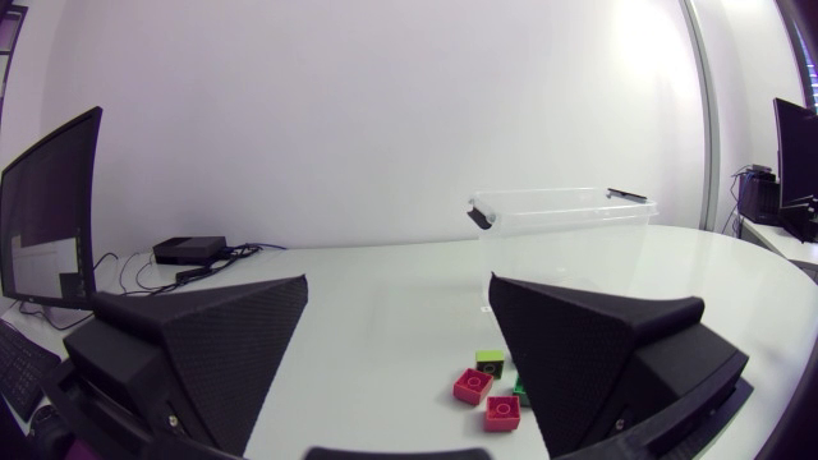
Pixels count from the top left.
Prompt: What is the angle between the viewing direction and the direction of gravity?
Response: 75 deg

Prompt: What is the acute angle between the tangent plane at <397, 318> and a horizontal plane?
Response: 0 deg

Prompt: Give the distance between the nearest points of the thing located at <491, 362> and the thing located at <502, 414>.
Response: 5.0 centimetres

